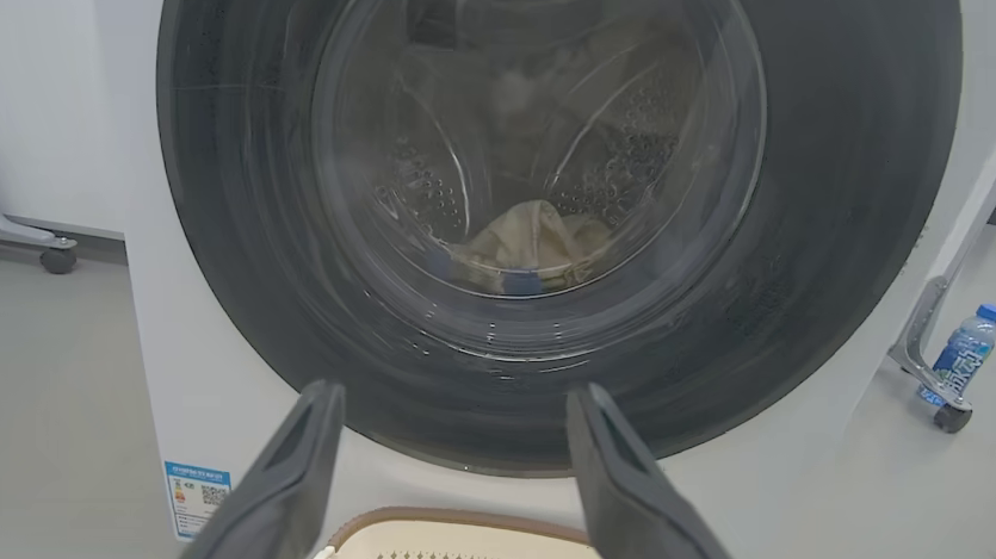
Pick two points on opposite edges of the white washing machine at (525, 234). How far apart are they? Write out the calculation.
True size: about 57.6 cm
Opposite edges: (128, 234), (945, 234)
Size in pixels = 945 - 128 = 817 px
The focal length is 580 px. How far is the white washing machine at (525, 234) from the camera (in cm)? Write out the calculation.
Depth = focal length * true size / size in pixels = 580 * 57.6 / 817 = 40.9 cm
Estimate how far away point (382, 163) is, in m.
0.43
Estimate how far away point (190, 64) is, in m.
0.36
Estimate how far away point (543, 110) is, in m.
0.42
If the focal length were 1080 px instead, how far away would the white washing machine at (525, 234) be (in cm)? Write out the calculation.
Depth = focal length * true size / size in pixels = 1080 * 57.6 / 817 = 76.1 cm
